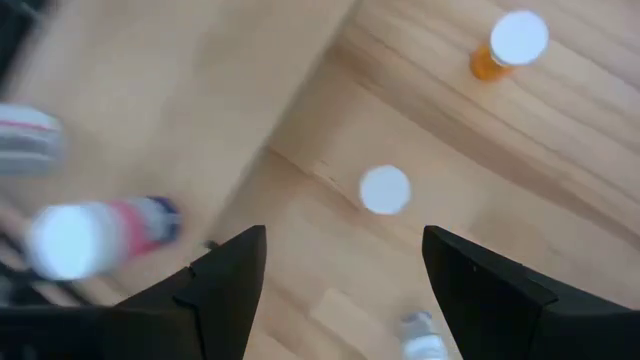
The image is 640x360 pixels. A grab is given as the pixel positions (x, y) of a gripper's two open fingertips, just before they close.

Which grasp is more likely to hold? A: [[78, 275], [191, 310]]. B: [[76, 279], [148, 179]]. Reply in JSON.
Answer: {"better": "B", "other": "slips"}

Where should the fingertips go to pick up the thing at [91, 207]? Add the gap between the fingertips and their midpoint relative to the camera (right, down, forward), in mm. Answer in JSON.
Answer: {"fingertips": [[99, 183], [123, 283]], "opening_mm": 61, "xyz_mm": [-123, 30, 193]}

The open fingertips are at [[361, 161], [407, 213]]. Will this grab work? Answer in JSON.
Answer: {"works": true}

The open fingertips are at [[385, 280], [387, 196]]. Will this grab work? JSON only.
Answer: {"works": false, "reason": "finger_hits_object"}

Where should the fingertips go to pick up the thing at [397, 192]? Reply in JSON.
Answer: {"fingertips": [[360, 213], [405, 163]]}

